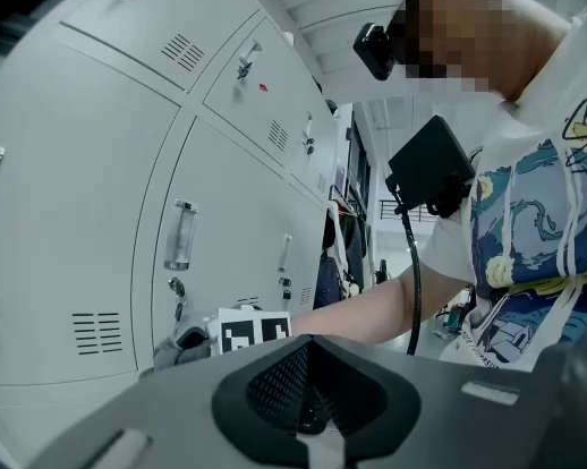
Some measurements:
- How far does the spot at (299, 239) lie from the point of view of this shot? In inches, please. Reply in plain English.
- The camera is separated from the spot at (299, 239) by 22.1 in.
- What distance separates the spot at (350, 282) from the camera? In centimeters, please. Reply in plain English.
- From the viewpoint of this photo, the spot at (350, 282) is 122.9 cm away.
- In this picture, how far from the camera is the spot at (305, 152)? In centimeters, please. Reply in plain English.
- From where the picture was taken, the spot at (305, 152) is about 54.8 cm away.
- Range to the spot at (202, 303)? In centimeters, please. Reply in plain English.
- From where the picture was taken, the spot at (202, 303) is about 28.8 cm away.
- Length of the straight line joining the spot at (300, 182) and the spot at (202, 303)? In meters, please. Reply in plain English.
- As the crow flies, the spot at (300, 182) to the spot at (202, 303) is 0.431 m.
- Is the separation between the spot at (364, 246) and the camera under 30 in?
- No
